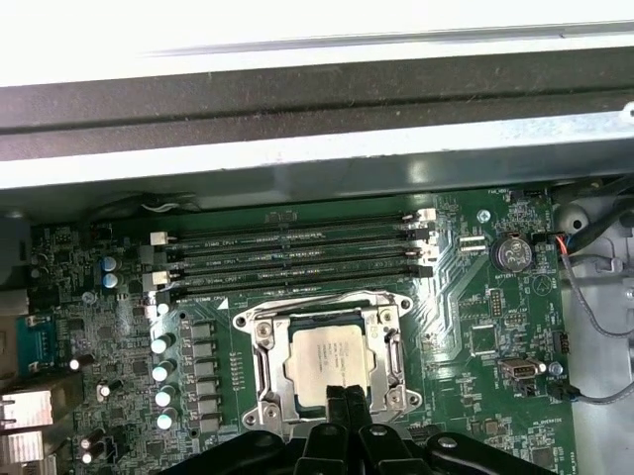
1. In the camera image, the thin metal lever is absent from which side of the coin battery at (x=512, y=253): right or left?
A: right B: left
A
2. Scanning the photo from the right edge inward, does the thin metal lever show up earlier than the coin battery at (x=512, y=253)?
A: no B: yes
A
